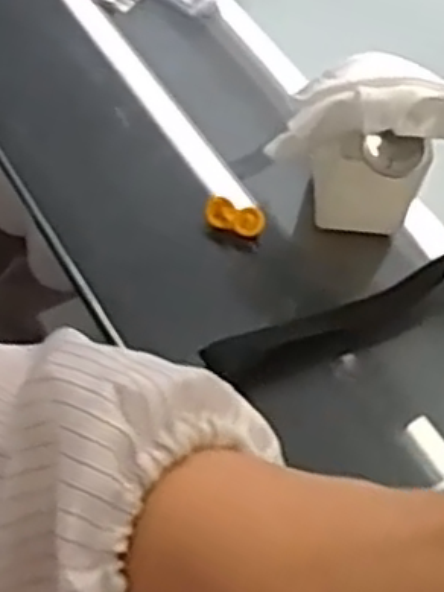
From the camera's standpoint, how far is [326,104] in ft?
1.683

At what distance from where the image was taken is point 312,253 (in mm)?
612

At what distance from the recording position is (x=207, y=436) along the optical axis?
0.243 m

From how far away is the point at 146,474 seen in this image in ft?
0.730

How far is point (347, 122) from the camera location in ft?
1.682

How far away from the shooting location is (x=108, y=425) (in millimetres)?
214

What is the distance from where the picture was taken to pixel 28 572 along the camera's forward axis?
226 millimetres

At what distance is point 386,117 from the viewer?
0.493 meters

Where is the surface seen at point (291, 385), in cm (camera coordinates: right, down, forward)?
(3.8, 5.0, 55.5)

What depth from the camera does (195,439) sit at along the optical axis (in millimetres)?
238

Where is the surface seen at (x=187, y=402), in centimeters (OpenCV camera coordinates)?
(-0.9, 2.6, 23.6)
